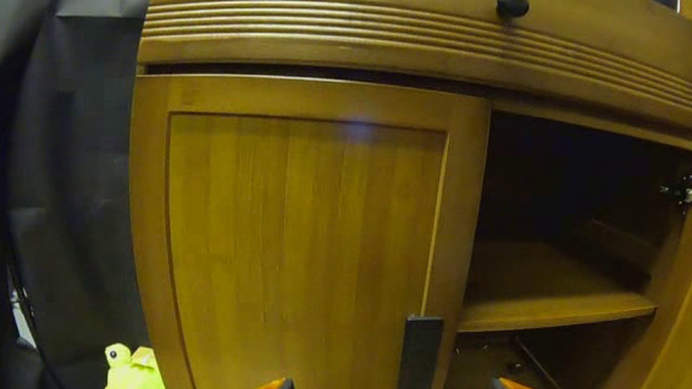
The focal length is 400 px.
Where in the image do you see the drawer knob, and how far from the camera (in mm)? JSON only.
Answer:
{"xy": [513, 3], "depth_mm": 240}

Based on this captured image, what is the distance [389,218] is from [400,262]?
41mm

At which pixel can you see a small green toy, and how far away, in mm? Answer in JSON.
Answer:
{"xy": [138, 388], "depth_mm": 381}

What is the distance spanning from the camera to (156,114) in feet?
0.844

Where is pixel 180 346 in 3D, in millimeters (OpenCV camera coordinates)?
(-151, 149, 300)

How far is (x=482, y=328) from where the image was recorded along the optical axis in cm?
30.6

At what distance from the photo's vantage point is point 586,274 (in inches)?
16.23

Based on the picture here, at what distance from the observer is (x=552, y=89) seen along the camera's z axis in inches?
10.43

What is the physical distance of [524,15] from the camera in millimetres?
244

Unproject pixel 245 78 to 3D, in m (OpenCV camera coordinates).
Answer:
(-0.071, -0.091, 0.255)

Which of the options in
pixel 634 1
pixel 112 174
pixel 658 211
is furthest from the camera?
pixel 112 174

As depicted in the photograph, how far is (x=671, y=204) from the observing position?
318 mm

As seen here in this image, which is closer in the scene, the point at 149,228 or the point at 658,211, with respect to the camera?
the point at 149,228

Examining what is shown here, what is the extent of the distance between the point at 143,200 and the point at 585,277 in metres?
0.479

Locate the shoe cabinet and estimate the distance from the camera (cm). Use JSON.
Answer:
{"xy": [421, 22], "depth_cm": 25.3}

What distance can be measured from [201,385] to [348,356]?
0.149m

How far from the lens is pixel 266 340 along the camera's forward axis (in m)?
0.303

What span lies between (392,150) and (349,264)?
0.102 metres

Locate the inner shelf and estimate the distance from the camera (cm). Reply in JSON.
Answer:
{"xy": [543, 290], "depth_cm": 37.0}

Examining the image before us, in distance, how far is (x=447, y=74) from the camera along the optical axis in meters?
0.262
